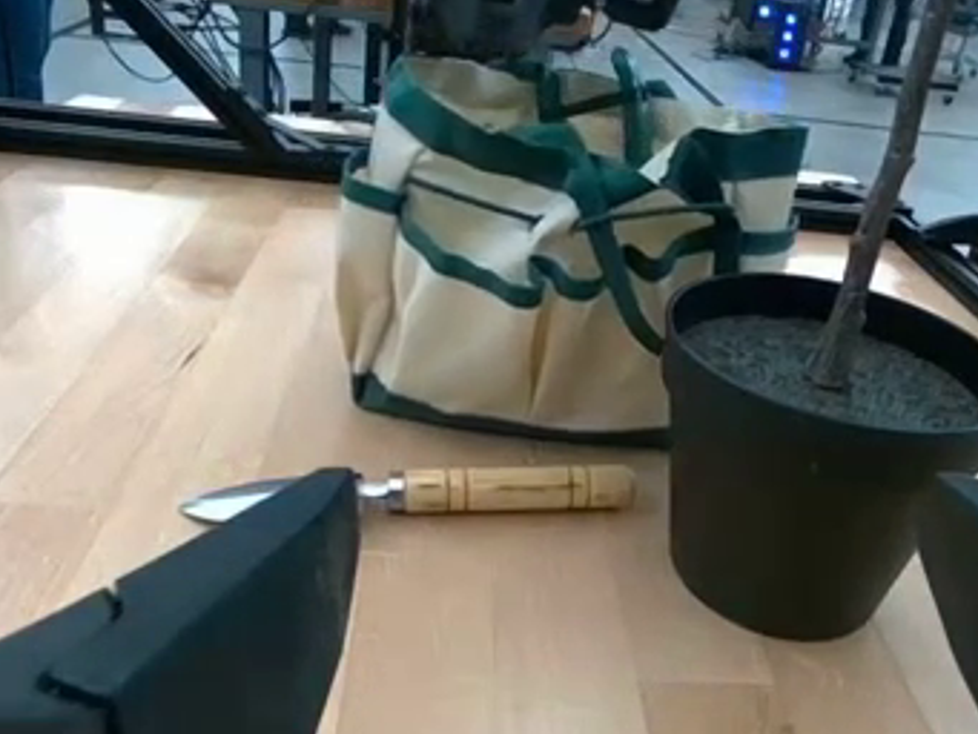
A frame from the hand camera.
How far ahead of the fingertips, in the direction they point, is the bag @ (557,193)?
26.1cm
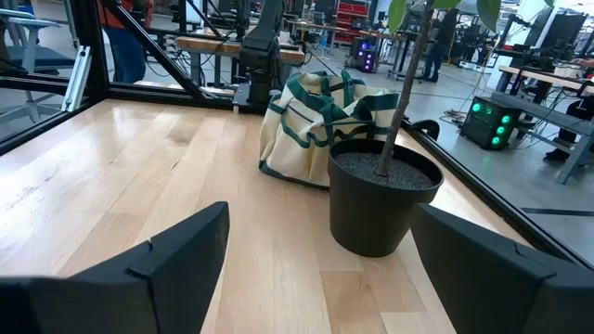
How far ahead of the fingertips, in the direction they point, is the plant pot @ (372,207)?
15.8cm
